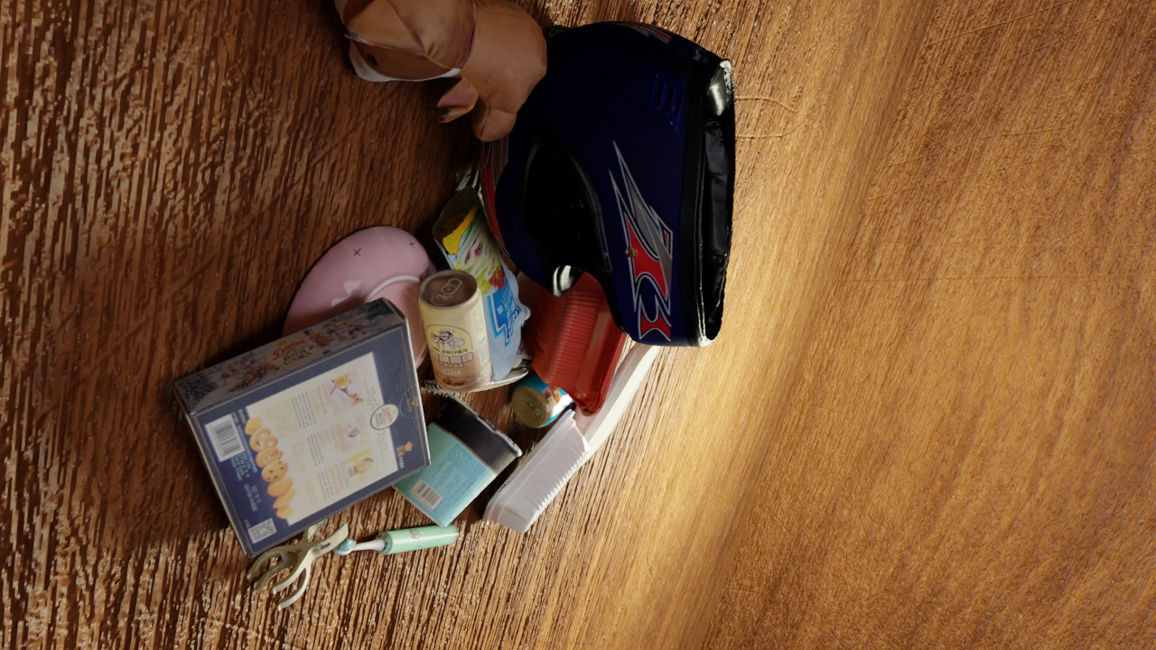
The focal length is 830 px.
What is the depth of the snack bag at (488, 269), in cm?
86.3
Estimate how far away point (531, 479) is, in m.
1.099
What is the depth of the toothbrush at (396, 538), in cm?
95.9
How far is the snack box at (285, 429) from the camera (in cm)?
70.6
